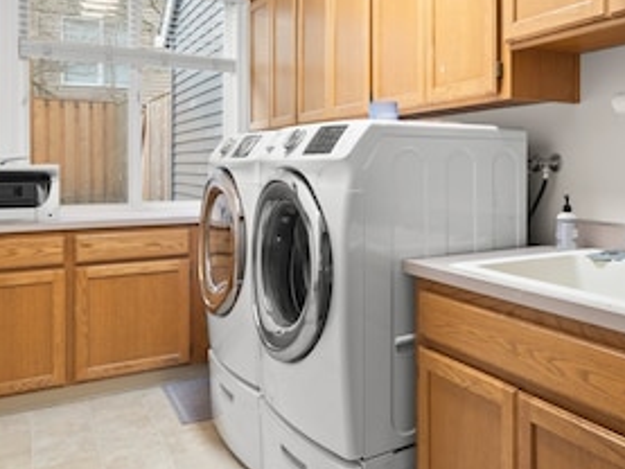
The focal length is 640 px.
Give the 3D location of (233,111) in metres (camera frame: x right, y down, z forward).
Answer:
(-0.47, -0.82, 4.42)

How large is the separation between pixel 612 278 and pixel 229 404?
164 centimetres

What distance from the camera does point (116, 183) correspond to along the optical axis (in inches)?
168

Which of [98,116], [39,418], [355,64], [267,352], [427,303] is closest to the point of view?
[427,303]

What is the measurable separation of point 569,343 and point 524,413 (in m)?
0.23

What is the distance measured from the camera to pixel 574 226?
2.00m

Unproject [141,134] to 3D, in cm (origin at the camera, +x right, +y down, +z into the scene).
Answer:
(-99, -62, 424)

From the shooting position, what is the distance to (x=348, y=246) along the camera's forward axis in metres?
1.80

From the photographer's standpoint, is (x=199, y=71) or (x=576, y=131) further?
(x=199, y=71)

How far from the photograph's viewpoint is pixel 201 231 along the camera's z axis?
9.77ft

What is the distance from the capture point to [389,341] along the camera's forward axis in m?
1.88

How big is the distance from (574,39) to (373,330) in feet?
3.37

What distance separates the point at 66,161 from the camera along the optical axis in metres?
4.14

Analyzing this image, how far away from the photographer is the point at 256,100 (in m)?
4.16

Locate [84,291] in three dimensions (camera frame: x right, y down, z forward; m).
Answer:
(-1.04, 0.26, 3.49)

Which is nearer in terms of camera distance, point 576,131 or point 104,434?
point 576,131

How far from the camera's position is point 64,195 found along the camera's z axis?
417 cm

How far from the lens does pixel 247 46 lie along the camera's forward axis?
170 inches

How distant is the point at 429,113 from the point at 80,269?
1911 millimetres

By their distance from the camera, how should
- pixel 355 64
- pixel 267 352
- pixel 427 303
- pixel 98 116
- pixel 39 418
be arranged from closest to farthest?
pixel 427 303
pixel 267 352
pixel 355 64
pixel 39 418
pixel 98 116

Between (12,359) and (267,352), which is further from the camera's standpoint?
(12,359)

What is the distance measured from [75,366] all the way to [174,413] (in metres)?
0.57

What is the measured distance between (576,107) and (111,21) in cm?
306
